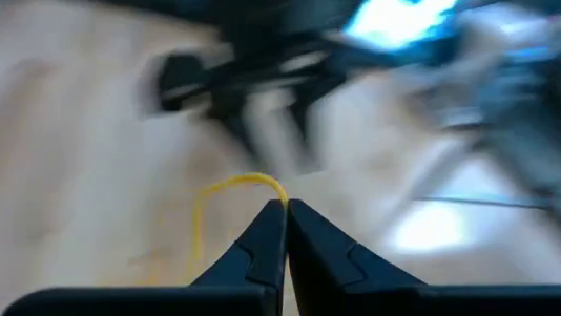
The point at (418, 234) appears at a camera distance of 37.8 centimeters.
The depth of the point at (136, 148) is 31.7 centimeters.
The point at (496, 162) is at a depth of 57.0 centimeters.
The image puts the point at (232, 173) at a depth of 33.9 centimeters.
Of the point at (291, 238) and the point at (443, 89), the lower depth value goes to the point at (291, 238).
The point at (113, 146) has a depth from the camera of 31.0 centimeters.
